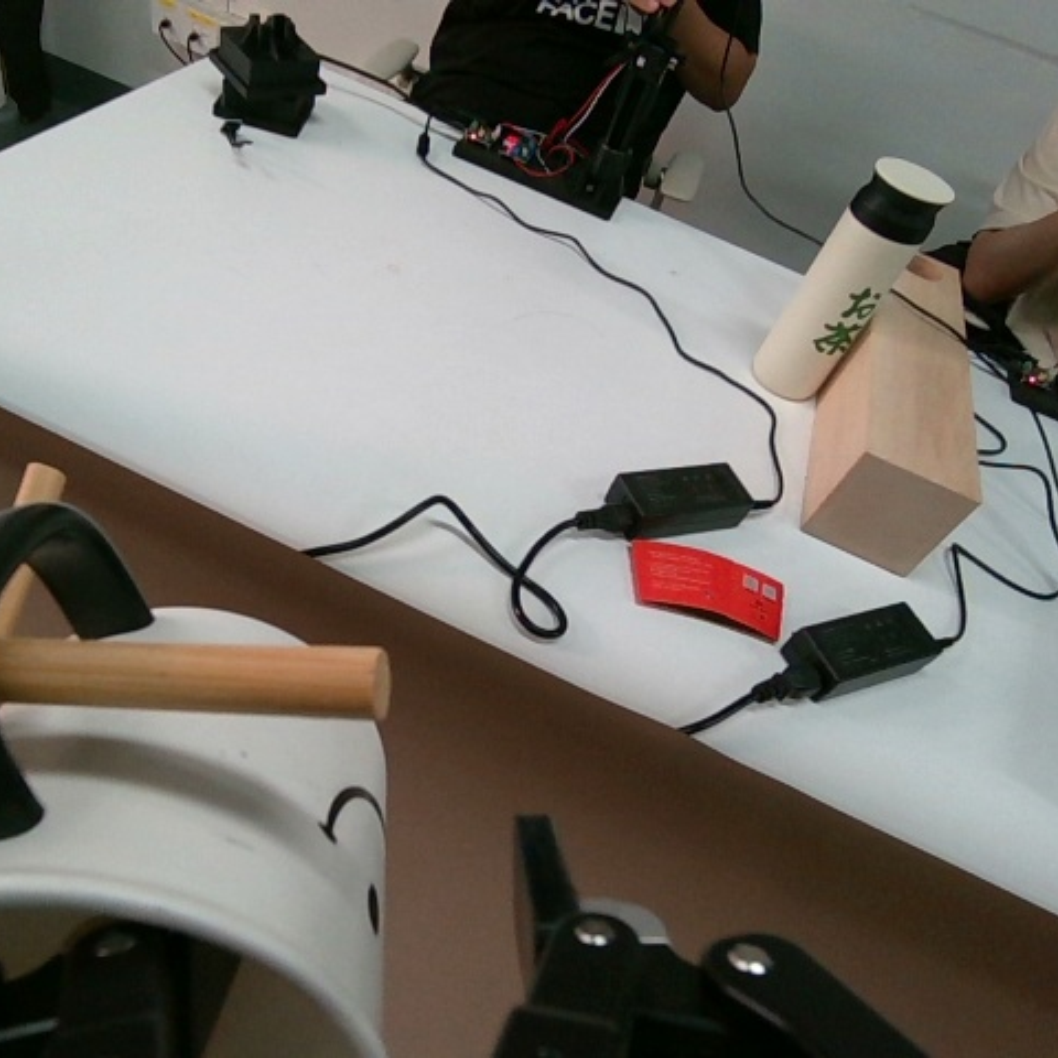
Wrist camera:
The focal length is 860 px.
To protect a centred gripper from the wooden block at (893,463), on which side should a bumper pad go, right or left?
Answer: right
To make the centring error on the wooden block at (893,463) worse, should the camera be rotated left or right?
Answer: left
